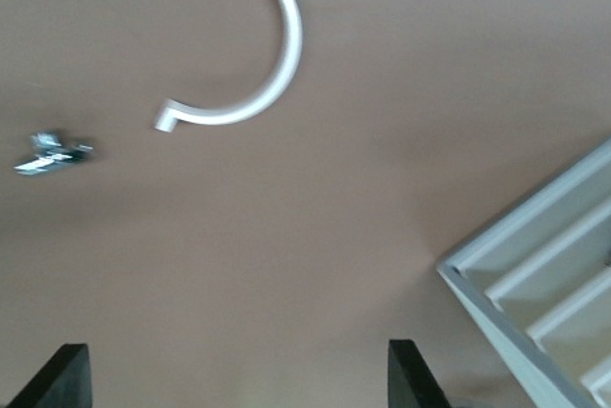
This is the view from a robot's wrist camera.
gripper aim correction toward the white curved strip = Left by 8.1 cm / up by 8.2 cm
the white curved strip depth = 46.6 cm
